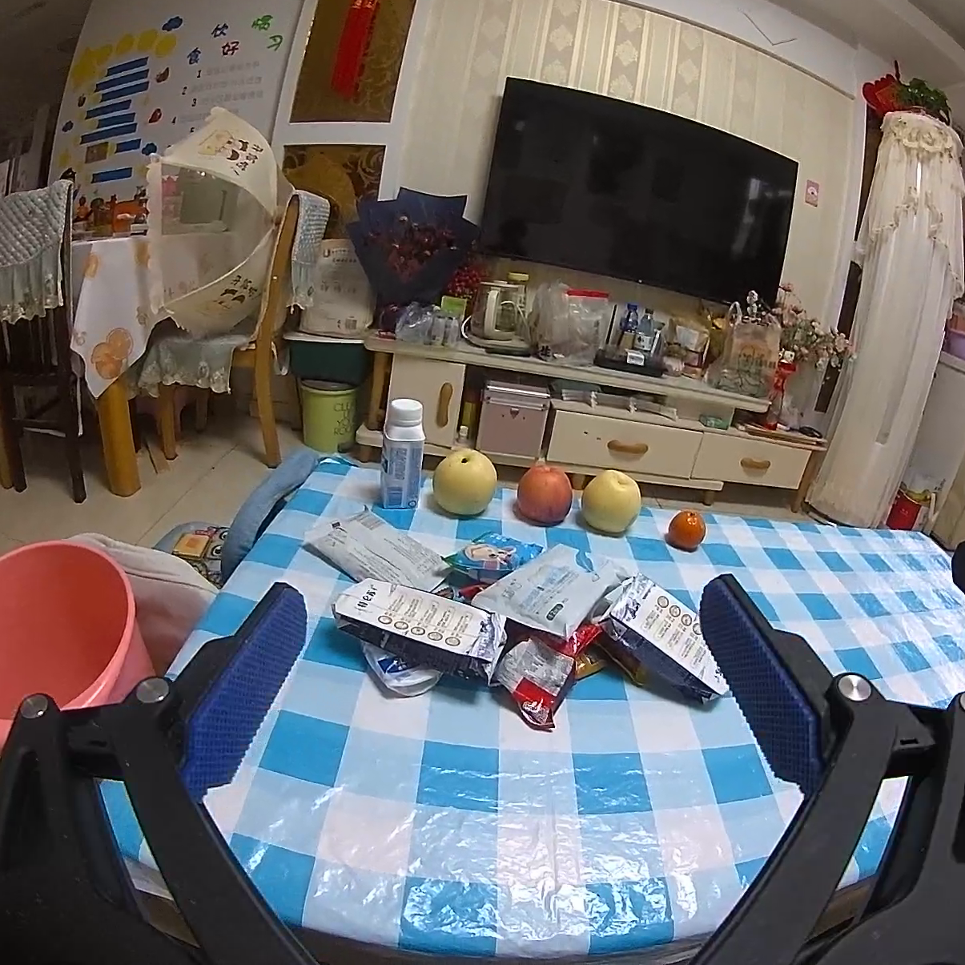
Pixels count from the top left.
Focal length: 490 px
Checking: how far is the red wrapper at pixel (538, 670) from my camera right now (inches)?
Approx. 14.4 inches
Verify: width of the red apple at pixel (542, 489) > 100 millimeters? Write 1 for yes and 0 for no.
0
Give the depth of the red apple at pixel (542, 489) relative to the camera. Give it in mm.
Approx. 622 millimeters
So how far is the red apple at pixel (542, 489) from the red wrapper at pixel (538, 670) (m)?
Approx. 0.287 meters
